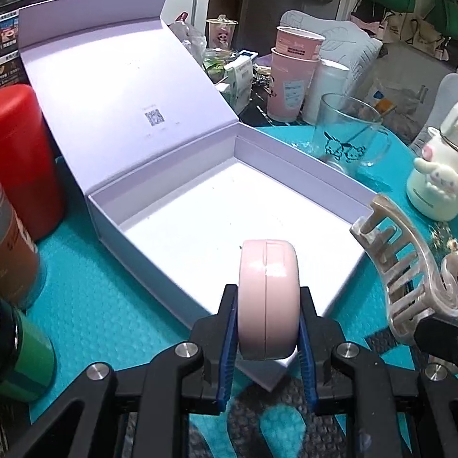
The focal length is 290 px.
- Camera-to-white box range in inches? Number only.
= 13.3
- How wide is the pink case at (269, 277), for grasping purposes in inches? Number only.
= 0.8
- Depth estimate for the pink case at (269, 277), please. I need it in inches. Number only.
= 3.8
